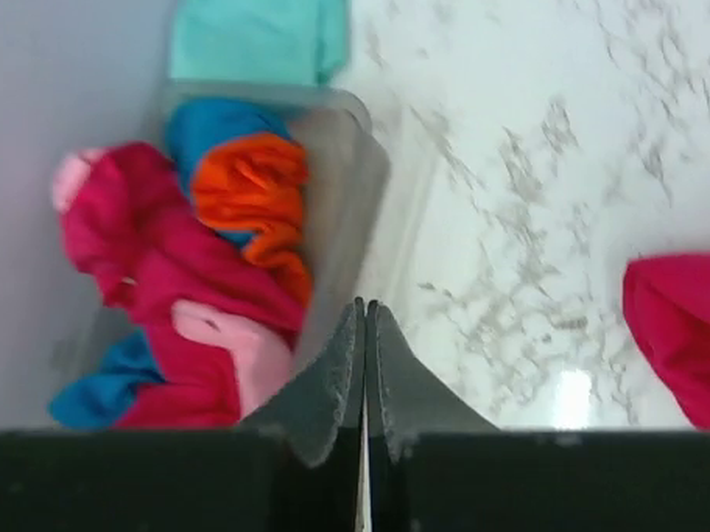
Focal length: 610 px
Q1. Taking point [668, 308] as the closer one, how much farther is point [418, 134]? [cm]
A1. That's about 17.8 centimetres.

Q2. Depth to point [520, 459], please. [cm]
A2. Estimated at 3.3 centimetres.

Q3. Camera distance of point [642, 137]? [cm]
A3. Estimated at 44.7 centimetres.

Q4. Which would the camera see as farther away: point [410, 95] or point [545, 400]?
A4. It would be point [410, 95].

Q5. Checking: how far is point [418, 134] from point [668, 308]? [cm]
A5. Looks like 27.4 centimetres.

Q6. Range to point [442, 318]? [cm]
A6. It's 51.7 centimetres away.

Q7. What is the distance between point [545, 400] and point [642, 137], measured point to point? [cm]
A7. The distance is about 21.2 centimetres.

